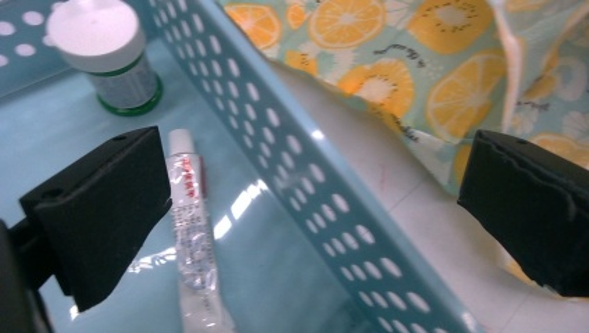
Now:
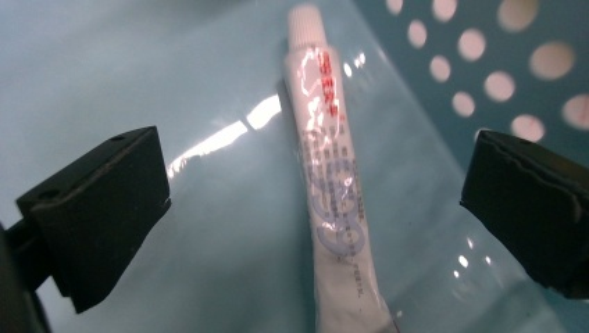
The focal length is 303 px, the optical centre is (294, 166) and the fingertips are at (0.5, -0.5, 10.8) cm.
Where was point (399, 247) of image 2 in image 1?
[254, 284]
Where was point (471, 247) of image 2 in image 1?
[309, 280]
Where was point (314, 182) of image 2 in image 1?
[178, 241]
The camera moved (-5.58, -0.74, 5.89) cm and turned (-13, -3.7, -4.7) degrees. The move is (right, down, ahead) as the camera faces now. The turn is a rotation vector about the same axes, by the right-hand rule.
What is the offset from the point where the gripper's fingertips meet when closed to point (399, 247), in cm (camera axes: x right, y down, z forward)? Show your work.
Same point in image 1: (254, 284)
Lens distortion: small
Corrected for the turn = (254, 284) rotated by (13, 3.7, 4.7) degrees = (269, 207)
Disparity in x = 269 - 399 = -130 px
Pixels from centre = 269 - 294 = -25 px
Depth = (focal length * move right - pixels from centre * move ahead) / disparity = (303 * (-5.58) - (-25) * 5.89) / (-130) = (-1690.74 - (-147.25)) / (-130) = -1543.49 / (-130) = 11.9 cm
Right of the camera = (x - centre x) * depth / focal length = (399 - 294) * 11.9 / 303 = 4.1 cm
Down from the camera = (y - centre y) * depth / focal length = (247 - 166) * 11.9 / 303 = 3.2 cm
Offset = (right, down, depth) - fingertips = (4.1, 3.2, 11.9) - (0.5, -0.5, 10.8) = (3.6, 3.7, 1.1) cm
Would the fingertips close on that exact spot? no
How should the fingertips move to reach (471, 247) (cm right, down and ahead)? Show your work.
Same point in image 1: (309, 280)
Lens distortion: small
Corrected for the turn = (309, 280) rotated by (13, 3.7, 4.7) degrees = (321, 208)
Disparity in x = 321 - 471 = -150 px
Pixels from centre = 321 - 294 = 27 px
Depth = (focal length * move right - pixels from centre * move ahead) / disparity = (303 * (-5.58) - 27 * 5.89) / (-150) = (-1690.74 - 159.03) / (-150) = -1849.77 / (-150) = 12.3 cm
Right of the camera = (x - centre x) * depth / focal length = (471 - 294) * 12.3 / 303 = 7.2 cm
Down from the camera = (y - centre y) * depth / focal length = (247 - 166) * 12.3 / 303 = 3.3 cm
Offset = (right, down, depth) - fingertips = (7.2, 3.3, 12.3) - (0.5, -0.5, 10.8) = (6.7, 3.8, 1.5) cm
Would the fingertips close on that exact spot? no
